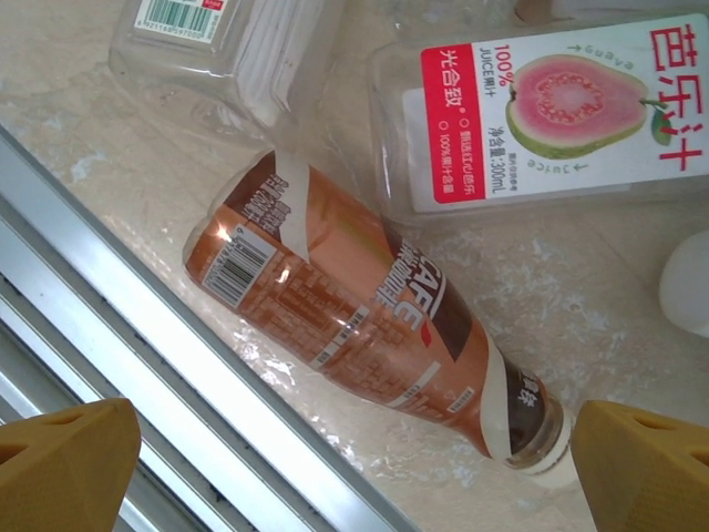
If the arm was aimed at the aluminium rail at <167, 333> but stopped at the guava-juice bottle at <543, 112>, on which side of its target did it miss, left or right?
right

If x increases rightward in the image, is the image x of the aluminium rail at <167, 333> minus the image x of the guava-juice bottle at <543, 112> positive or negative?
negative

If you pan a magnifier downward starting at the photo's top edge, which of the guava-juice bottle at <543, 112> or the aluminium rail at <167, 333> does it pass over first?
the guava-juice bottle

